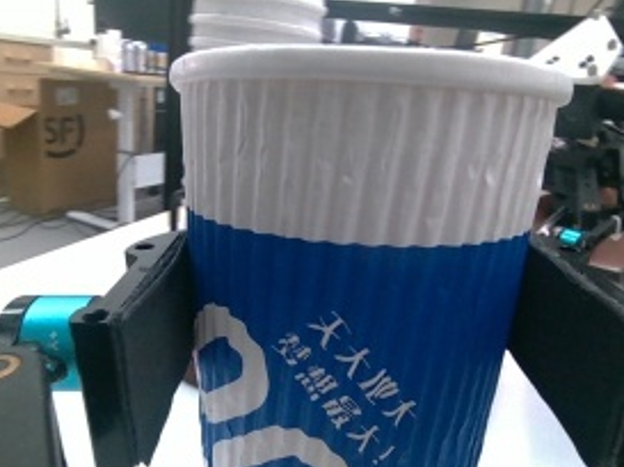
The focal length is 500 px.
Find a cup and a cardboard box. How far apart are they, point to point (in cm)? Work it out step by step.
Cup: pixel (366, 152), depth: about 6.3 cm
Cardboard box: pixel (60, 131), depth: about 231.5 cm
Offset across the image: about 128.4 cm
Depth offset = 231.5 - 6.3 = 225.2 cm
Total distance = sqrt(offset across the image^2 + depth offset^2) = sqrt(128.4^2 + 225.2^2) = 259.2 cm
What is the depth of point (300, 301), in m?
0.071
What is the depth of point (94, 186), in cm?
254.7
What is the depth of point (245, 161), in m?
0.069
